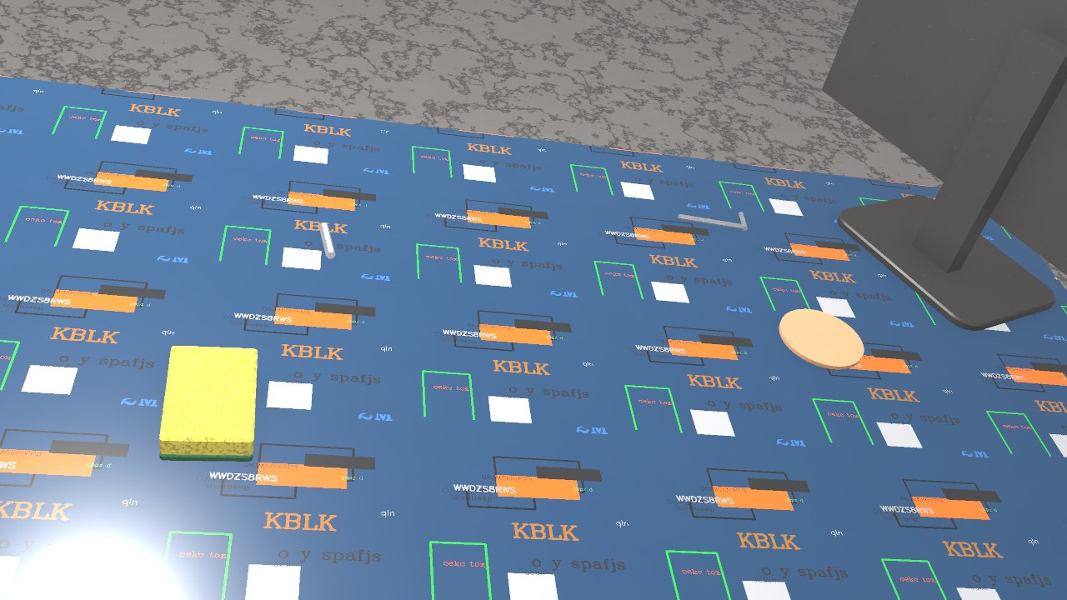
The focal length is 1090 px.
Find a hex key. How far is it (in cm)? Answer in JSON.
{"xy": [716, 222], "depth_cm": 122.2}
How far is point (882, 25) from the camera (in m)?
1.269
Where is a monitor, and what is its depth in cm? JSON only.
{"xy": [971, 134], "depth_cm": 116.5}
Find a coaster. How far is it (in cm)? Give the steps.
Position in the image: (821, 339)
Edges: (781, 323), (862, 355)
Span in pixels = sqrt((862 - 781)**2 + (355 - 323)**2) = 87 px
True span ~ 8.5 cm
Distance from the camera = focal length * true span / span in pixels = 1090 * 8.5 / 87 = 106.5 cm
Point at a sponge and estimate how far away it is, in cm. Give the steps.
Position in the image: (209, 404)
Edges: (164, 402), (254, 406)
Span in pixels = sqrt((254 - 164)**2 + (406 - 402)**2) = 90 px
True span ~ 6.6 cm
Distance from the camera = focal length * true span / span in pixels = 1090 * 6.6 / 90 = 79.9 cm
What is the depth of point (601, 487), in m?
0.882
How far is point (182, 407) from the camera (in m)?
0.825
